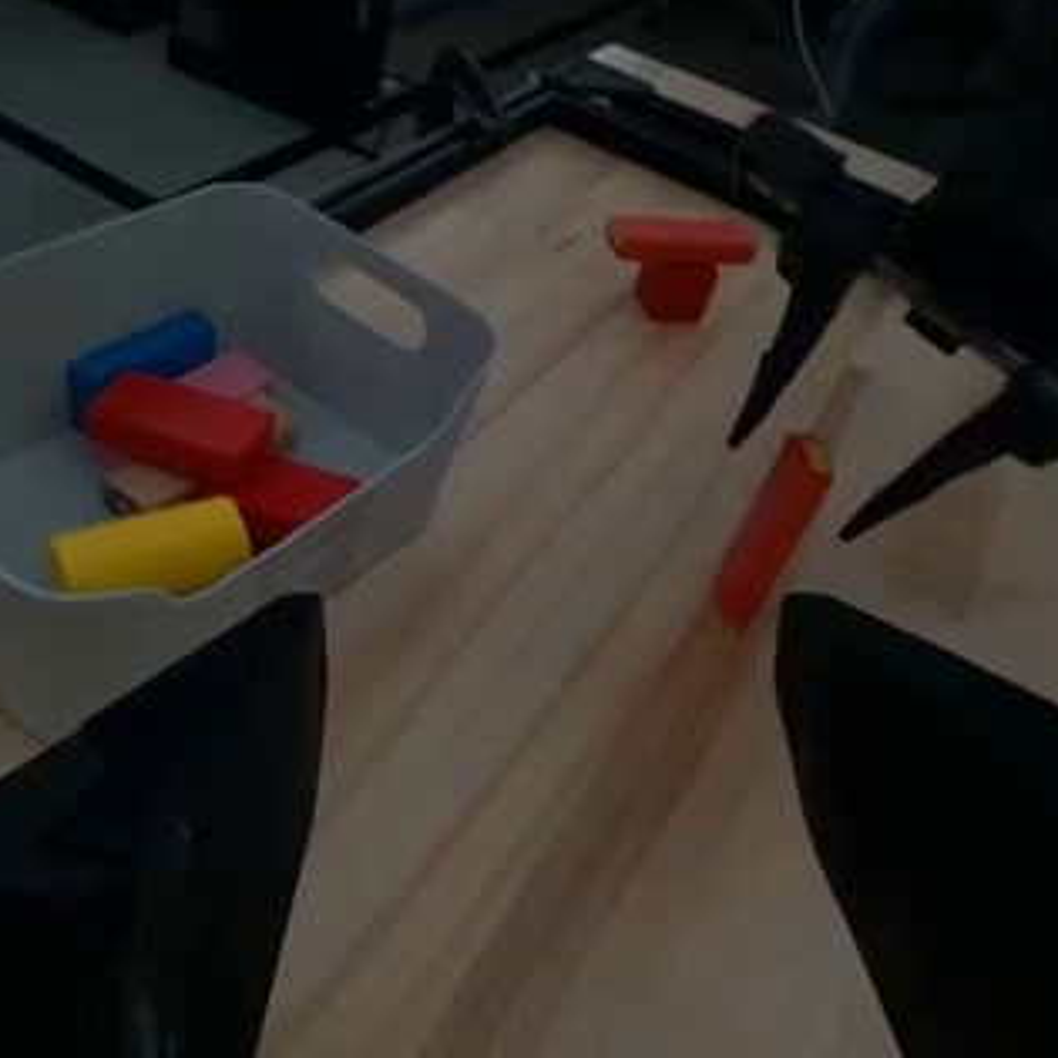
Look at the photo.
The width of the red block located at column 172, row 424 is 3.2 centimeters.
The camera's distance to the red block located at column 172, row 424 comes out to 38.8 centimeters.
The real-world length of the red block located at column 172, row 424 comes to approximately 6.5 centimeters.
